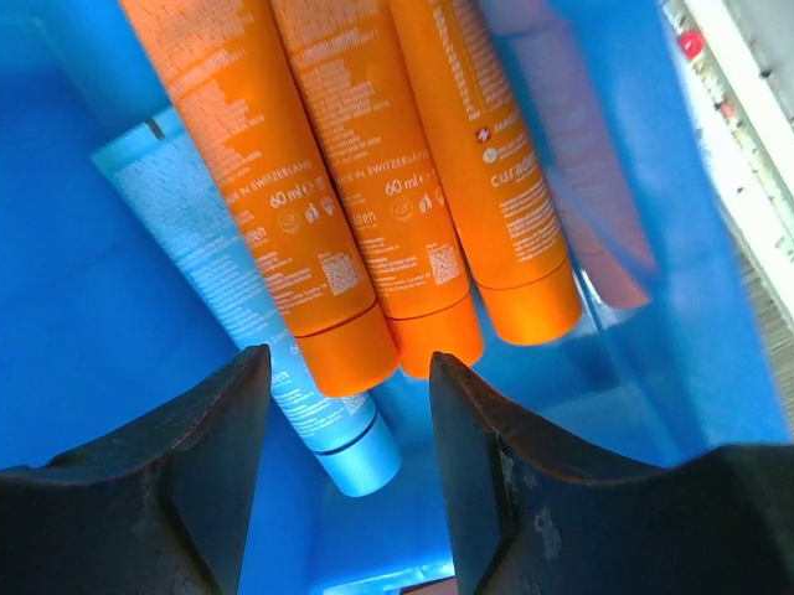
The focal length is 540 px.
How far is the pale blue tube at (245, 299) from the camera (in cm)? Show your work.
Actual size ~ 15.2 cm
Edges: (131, 131), (376, 490)
Apparent size = sqrt((376 - 131)**2 + (490 - 131)**2) = 435 px
Distance from the camera = focal length * actual size / apparent size = 540 * 15.2 / 435 = 18.9 cm
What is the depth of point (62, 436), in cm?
13.6
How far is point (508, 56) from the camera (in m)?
0.14
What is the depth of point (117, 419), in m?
0.15
